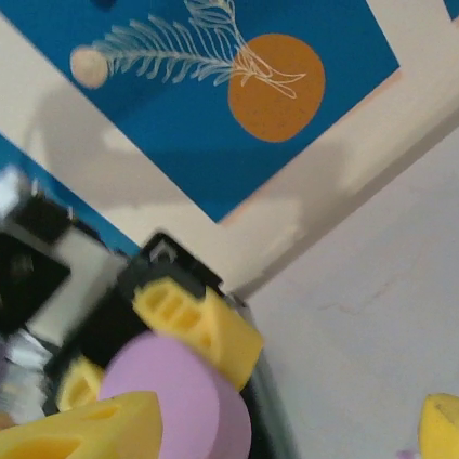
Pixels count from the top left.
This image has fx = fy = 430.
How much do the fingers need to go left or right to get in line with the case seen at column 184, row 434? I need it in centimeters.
3.1 cm left
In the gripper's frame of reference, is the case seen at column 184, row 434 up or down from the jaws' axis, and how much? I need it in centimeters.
3.0 cm down
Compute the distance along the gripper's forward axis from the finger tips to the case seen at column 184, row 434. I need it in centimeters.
approximately 1.9 cm
